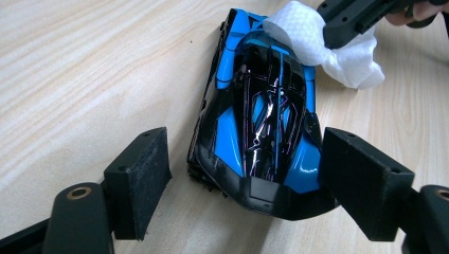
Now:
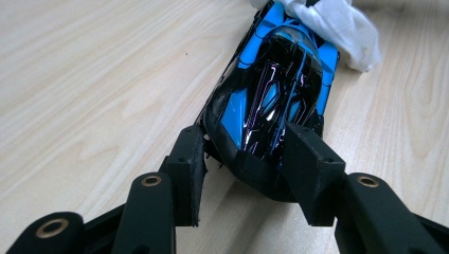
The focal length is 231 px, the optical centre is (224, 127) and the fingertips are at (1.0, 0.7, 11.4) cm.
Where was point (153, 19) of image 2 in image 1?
out of view
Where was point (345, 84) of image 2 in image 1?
[346, 98]
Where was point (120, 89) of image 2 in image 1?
[111, 77]
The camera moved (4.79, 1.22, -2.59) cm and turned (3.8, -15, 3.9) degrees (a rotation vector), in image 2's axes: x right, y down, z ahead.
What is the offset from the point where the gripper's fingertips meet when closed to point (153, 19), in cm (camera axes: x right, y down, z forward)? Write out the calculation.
Match in image 1: out of view, so can't triangulate
Depth by eye ≈ 21.9 cm
Right of the camera ≈ -6.9 cm
Down from the camera ≈ -10.3 cm
From the fingertips = (right, down, depth) - fingertips = (-6.9, -10.3, 21.9) - (1.0, 0.7, 11.4) = (-7.9, -11.0, 10.5) cm
Would the fingertips close on that exact spot? no
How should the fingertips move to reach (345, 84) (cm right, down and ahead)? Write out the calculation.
Match in image 1: (346, 98)
Lens distortion: small
With the camera's turn undone = (346, 98) rotated by (-3.8, 15, -3.9) degrees = (434, 97)
Disparity in x = 434 - 345 = 89 px
Pixels from centre = 434 - 224 = 210 px
Depth = (focal length · move right - pixels from centre · move ahead) / disparity = (231 · 4.79 - 210 · (-2.59)) / 89 = (1106.49 - (-543.9)) / 89 = 1650.39 / 89 = 18.5 cm
Right of the camera = (x - centre x) · depth / focal length = (345 - 224) · 18.5 / 231 = 9.7 cm
Down from the camera = (y - centre y) · depth / focal length = (84 - 127) · 18.5 / 231 = -3.4 cm
From the fingertips = (right, down, depth) - fingertips = (9.7, -3.4, 18.5) - (1.0, 0.7, 11.4) = (8.7, -4.1, 7.1) cm
Would the fingertips close on that exact spot? no
